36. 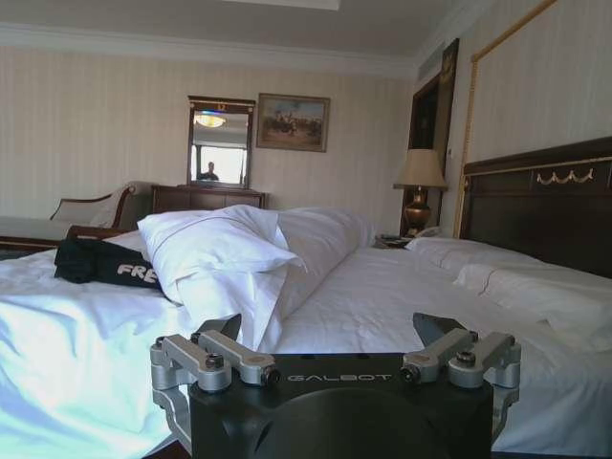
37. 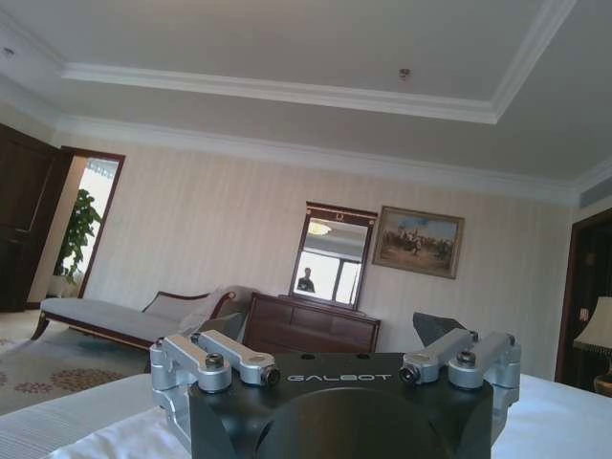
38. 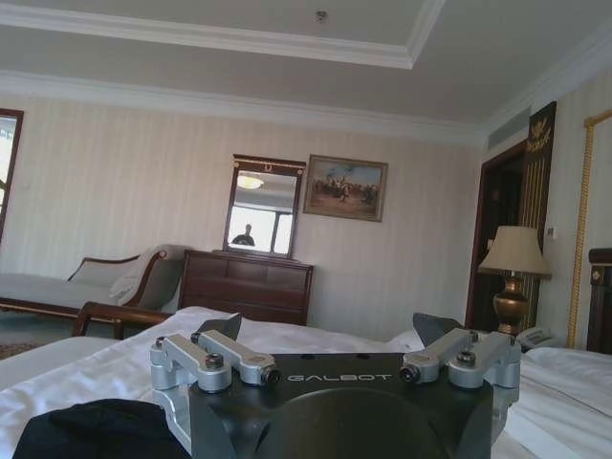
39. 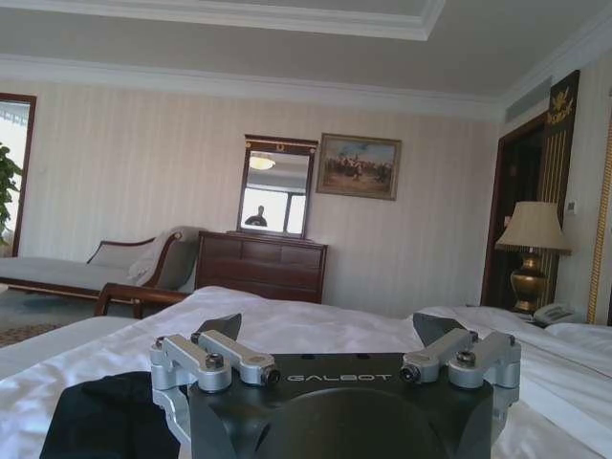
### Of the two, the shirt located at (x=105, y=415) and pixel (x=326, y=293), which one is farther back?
Pixel (x=326, y=293).

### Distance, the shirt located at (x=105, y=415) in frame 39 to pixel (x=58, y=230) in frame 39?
4.12 m.

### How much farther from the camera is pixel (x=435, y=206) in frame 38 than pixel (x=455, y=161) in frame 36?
0.84 m.

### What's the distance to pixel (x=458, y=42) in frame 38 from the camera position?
2.50 m.

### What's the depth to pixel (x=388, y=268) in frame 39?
3.70 m.

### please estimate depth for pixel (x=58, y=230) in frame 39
3.84 m.

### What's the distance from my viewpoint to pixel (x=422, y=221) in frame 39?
3.68 m.

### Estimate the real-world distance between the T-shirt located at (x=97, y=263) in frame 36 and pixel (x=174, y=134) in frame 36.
3.49 m.

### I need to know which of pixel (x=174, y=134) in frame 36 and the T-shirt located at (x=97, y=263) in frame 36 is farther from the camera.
Pixel (x=174, y=134) in frame 36.

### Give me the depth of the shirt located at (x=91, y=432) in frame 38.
0.46 m.

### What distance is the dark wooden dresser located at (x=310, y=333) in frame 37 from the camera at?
3.20 m.

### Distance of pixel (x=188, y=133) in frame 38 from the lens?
3.83 m.

